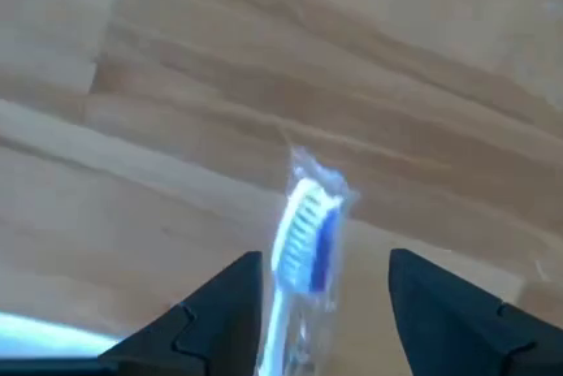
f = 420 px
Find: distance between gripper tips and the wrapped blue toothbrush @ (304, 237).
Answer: 1.8 centimetres
